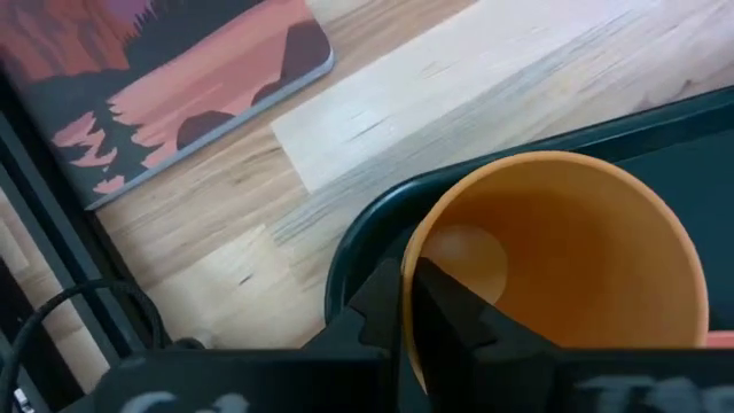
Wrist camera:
Q1. When you look at this picture and think about how far things are from the camera, which would you say is nearer, the orange-yellow cup at (x=563, y=264) or the point at (x=51, y=194)?
A1. orange-yellow cup at (x=563, y=264)

Q2. When you look at this picture and think about how far things are from the camera, which would you say is nearer, the point at (x=5, y=235) or the point at (x=608, y=342)?
A2. point at (x=608, y=342)

Q3. Range to the point at (x=132, y=327)? Report lengths in mm. Leave out the unit.
A3. 188

Q4. Give the depth of the point at (x=536, y=80) relative to the camera. Report lengths in mm. Leave out the unit.
A4. 206

Q5. How far off is the point at (x=486, y=23) from whoever took this picture? Report lengths in mm. Leave out the unit.
A5. 205

Q6. the depth at the point at (x=154, y=113)? Report lengths in mm. Leave out the unit.
A6. 201

